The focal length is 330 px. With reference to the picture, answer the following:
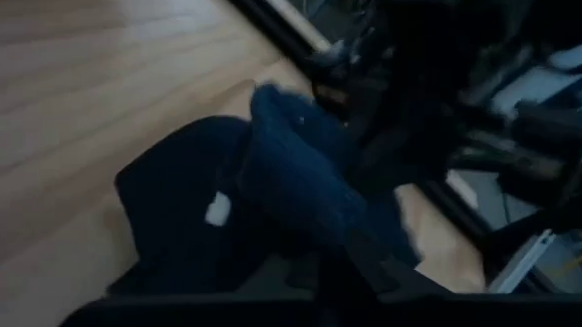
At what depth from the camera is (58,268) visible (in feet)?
0.653

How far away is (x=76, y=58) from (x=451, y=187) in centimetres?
58.1

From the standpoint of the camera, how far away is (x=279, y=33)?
534 mm

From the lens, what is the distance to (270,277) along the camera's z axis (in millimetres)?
62

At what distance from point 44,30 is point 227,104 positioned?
176mm

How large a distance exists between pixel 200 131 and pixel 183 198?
4.2cm

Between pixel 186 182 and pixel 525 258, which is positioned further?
pixel 525 258

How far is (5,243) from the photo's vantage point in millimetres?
191

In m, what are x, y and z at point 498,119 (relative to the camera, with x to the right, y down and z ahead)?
(0.109, -0.023, 0.168)

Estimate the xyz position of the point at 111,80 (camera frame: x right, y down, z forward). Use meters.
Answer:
(-0.165, -0.076, 0.303)

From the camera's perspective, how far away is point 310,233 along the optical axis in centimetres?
8.6

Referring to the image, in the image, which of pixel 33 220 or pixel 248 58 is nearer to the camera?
pixel 33 220

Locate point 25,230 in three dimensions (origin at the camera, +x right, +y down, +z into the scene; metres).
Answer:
(-0.163, 0.041, 0.201)

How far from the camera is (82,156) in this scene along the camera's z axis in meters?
0.247

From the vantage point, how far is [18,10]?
0.941ft

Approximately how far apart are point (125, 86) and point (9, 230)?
6.28 inches

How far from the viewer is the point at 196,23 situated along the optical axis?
437mm

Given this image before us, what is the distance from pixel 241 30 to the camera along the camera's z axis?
500mm

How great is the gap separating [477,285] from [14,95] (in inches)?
23.76

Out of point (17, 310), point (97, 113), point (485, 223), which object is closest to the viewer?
point (17, 310)

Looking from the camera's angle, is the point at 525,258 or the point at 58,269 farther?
the point at 525,258

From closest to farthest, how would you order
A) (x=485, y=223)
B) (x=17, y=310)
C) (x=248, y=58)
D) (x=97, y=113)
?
(x=17, y=310) < (x=97, y=113) < (x=248, y=58) < (x=485, y=223)
